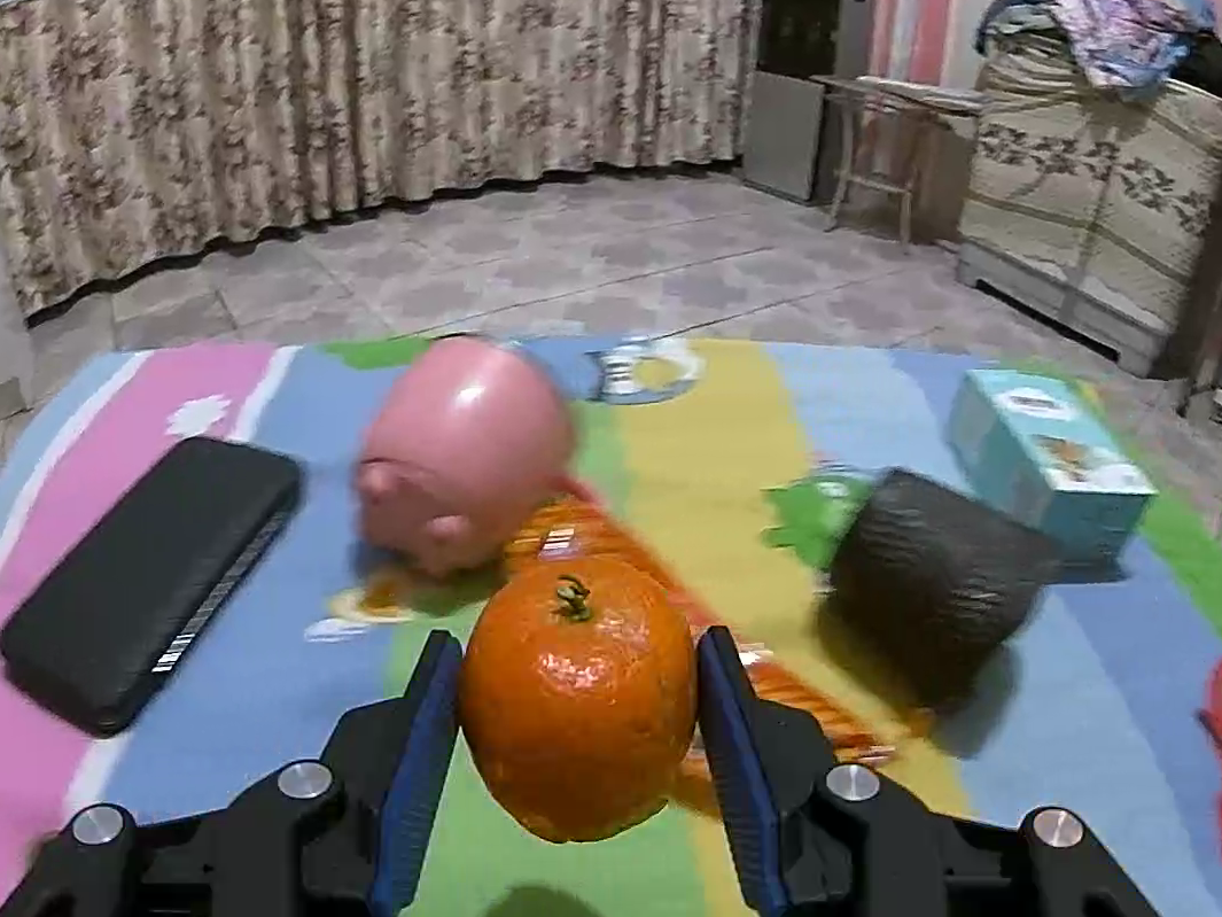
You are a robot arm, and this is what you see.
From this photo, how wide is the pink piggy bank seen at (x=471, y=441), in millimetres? 67 millimetres
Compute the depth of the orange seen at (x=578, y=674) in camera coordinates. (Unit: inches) 4.1 inches
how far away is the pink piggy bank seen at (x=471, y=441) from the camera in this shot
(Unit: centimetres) 24.5 centimetres
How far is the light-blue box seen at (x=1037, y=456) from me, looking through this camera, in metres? 0.276 metres
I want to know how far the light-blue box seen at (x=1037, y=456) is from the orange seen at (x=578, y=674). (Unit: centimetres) 27.6 centimetres
